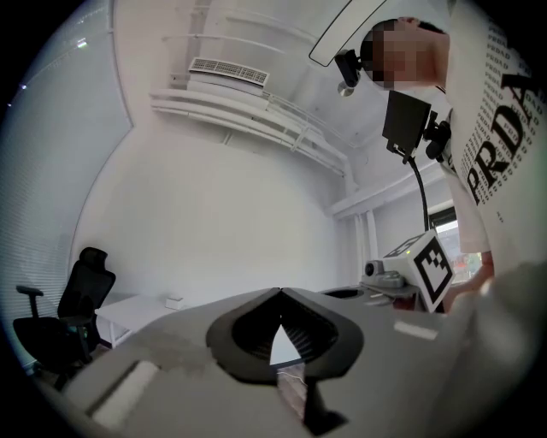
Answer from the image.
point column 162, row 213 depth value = 3.3 feet
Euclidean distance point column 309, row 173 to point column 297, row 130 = 2.3 feet
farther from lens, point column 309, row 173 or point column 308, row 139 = point column 309, row 173
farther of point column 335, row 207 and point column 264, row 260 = point column 335, row 207
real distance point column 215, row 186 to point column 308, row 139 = 4.5 feet
